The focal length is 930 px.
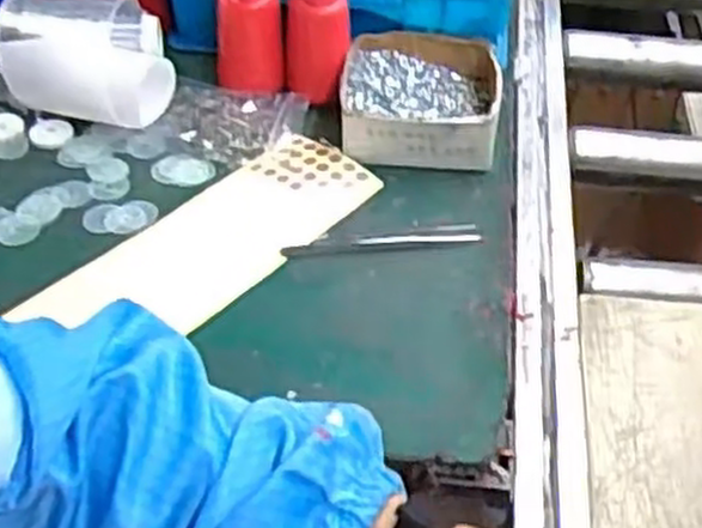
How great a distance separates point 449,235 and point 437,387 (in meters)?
0.121

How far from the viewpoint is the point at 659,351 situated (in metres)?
0.562

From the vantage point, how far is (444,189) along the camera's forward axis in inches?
25.20

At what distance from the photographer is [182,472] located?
0.369m

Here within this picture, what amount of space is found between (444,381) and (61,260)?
245mm

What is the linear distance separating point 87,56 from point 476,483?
0.387m

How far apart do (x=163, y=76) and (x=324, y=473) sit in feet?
1.179

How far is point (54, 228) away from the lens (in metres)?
0.607

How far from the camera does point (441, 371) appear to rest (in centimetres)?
52.5

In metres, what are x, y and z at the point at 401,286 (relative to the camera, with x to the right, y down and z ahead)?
(0.031, 0.014, 0.571)

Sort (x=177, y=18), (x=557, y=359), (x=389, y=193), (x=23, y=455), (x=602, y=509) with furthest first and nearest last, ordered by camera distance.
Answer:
(x=177, y=18) → (x=389, y=193) → (x=557, y=359) → (x=602, y=509) → (x=23, y=455)

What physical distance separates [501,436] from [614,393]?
0.091 meters

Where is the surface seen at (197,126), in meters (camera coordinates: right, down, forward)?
(-0.107, -0.098, 0.673)

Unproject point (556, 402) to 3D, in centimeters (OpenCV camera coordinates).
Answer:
(12.0, 8.1, 54.1)

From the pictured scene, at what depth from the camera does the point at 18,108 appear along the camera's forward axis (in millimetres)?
679

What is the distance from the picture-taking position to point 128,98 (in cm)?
63.1

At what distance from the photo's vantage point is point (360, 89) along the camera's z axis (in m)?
0.671

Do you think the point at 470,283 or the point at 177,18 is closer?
the point at 470,283

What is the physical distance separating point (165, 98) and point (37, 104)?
0.093 meters

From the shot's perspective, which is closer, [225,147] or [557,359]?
[557,359]

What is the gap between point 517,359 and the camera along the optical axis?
0.558m

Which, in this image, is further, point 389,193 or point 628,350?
point 389,193

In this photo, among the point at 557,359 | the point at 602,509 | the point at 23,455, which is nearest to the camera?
the point at 23,455
